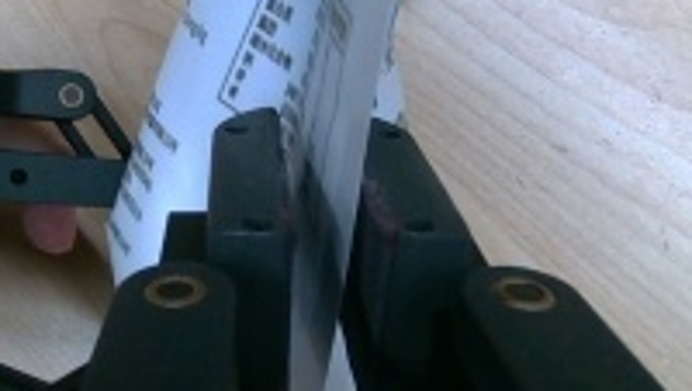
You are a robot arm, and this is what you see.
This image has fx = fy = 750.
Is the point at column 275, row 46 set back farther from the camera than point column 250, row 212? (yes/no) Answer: yes
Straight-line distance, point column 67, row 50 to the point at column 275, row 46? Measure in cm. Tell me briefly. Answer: Best guess: 14.3cm.
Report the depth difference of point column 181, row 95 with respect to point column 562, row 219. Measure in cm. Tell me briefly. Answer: -11.6cm, approximately.
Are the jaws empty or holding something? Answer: The jaws are holding something thin and white with printing on it.
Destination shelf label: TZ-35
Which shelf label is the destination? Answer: TZ-35
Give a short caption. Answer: Black gripper above a wood-grain surface
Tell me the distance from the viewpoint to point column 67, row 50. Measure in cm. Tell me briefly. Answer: About 23.4cm from the camera.
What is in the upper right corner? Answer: It is a light surface with a wood-grain pattern.
